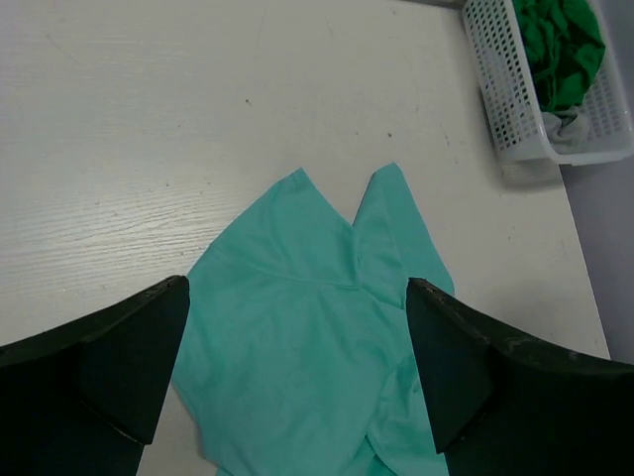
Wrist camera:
**Question:** Tell me the distance from the viewpoint to the spot at (250, 372).
a) 41.2 centimeters
b) 21.4 centimeters
**Answer:** a) 41.2 centimeters

**Question:** distance camera the spot at (382, 185)
a) 52.8 centimeters
b) 24.8 centimeters
**Answer:** a) 52.8 centimeters

**Question:** Is the spot at (464, 245) further away from the camera than the spot at (85, 415)?
a) Yes
b) No
**Answer:** a) Yes

**Question:** please estimate depth for the spot at (262, 444)
a) 10.1 centimeters
b) 81.3 centimeters
c) 40.5 centimeters
d) 20.2 centimeters
**Answer:** c) 40.5 centimeters

**Question:** I want to know how far the spot at (464, 245) is from the spot at (382, 185).
a) 11.0 centimeters
b) 5.0 centimeters
c) 7.4 centimeters
d) 16.4 centimeters
**Answer:** d) 16.4 centimeters

**Question:** distance from camera to the spot at (520, 156)?
a) 58.8 centimeters
b) 12.7 centimeters
c) 27.3 centimeters
**Answer:** a) 58.8 centimeters

